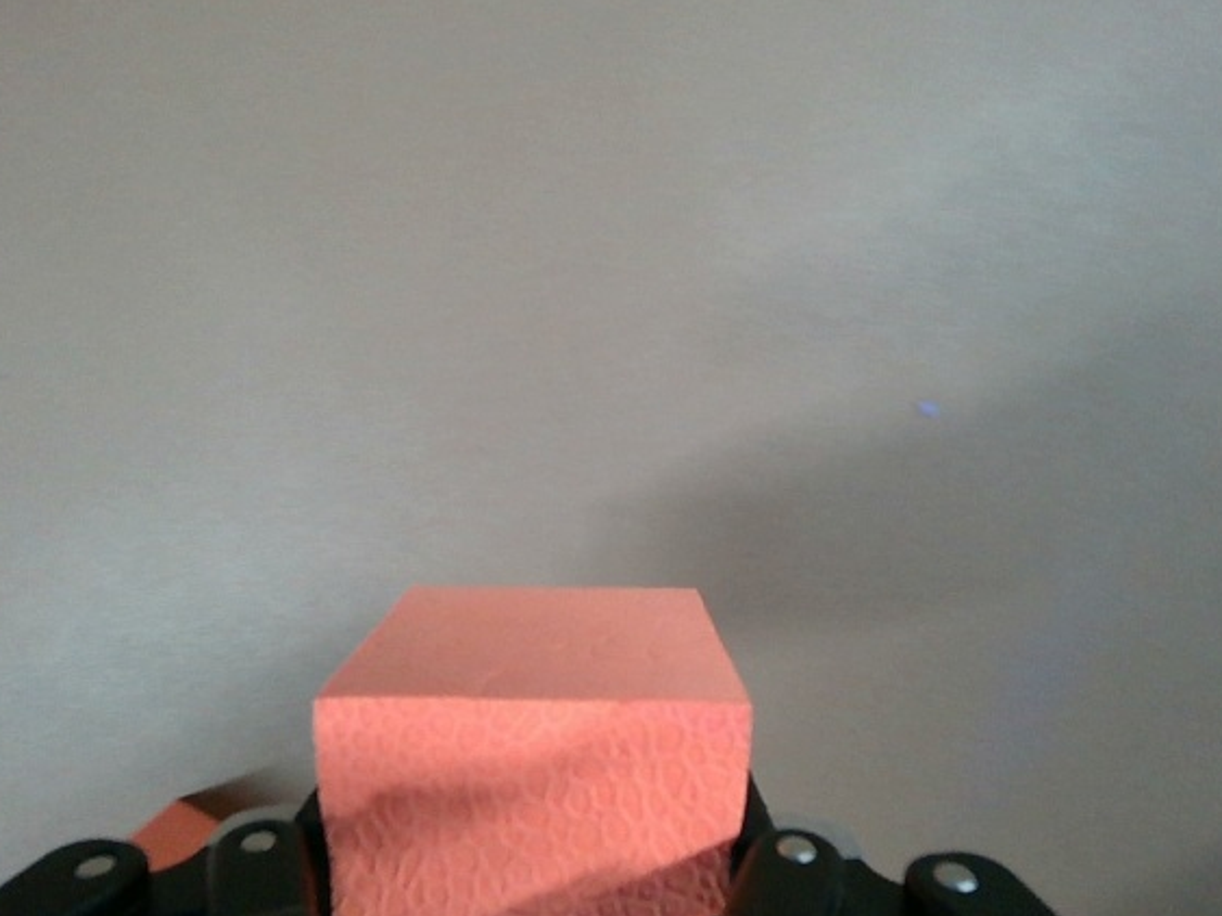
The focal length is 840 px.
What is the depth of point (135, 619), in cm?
28.6
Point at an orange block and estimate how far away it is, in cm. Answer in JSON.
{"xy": [537, 747], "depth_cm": 11.4}
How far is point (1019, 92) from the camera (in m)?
0.274
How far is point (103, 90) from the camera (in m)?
0.278
